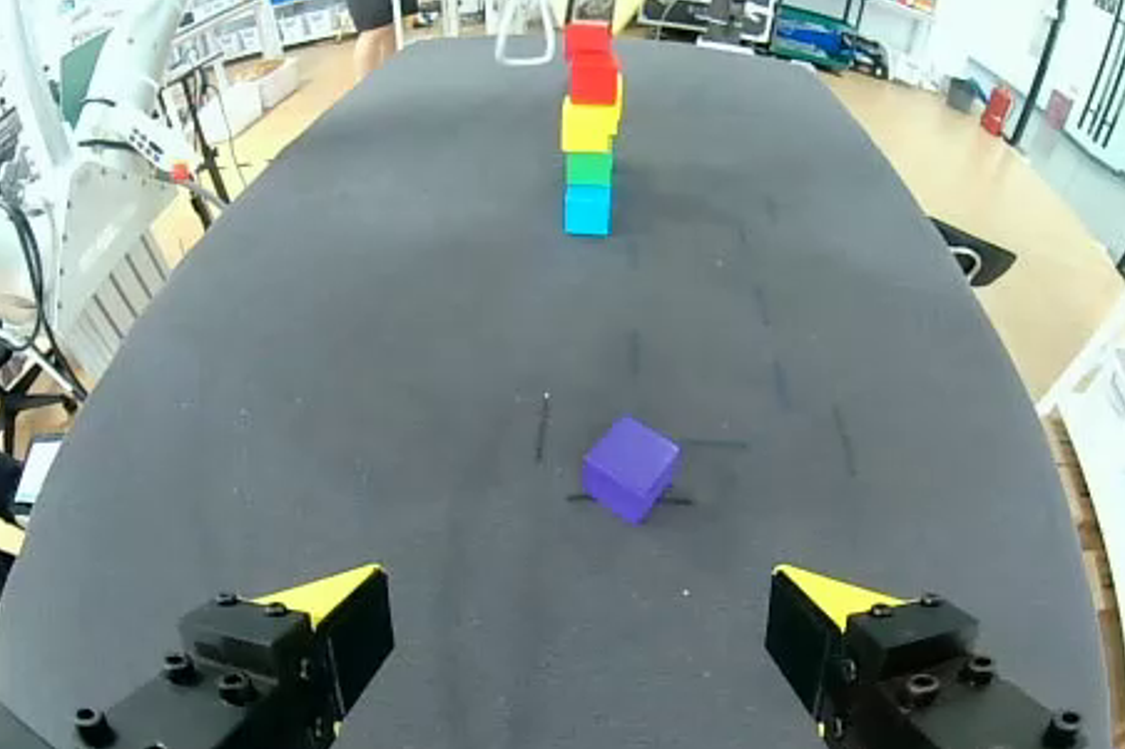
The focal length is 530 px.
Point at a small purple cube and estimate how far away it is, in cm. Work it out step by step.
Pixel: (628, 469)
Edge pixels: (598, 443), (663, 493)
Size in the image = sqrt((663 - 598)^2 + (493 - 443)^2) = 82 px
Real size: about 3.4 cm
Depth = focal length * real size / size in the image = 530 * 3.4 / 82 = 22.0 cm
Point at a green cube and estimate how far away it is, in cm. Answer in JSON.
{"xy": [586, 170], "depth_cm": 32.9}
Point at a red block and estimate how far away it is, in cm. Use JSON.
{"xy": [596, 73], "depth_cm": 28.8}
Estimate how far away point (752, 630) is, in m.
0.20
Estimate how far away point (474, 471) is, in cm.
24.3
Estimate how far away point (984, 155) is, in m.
2.55
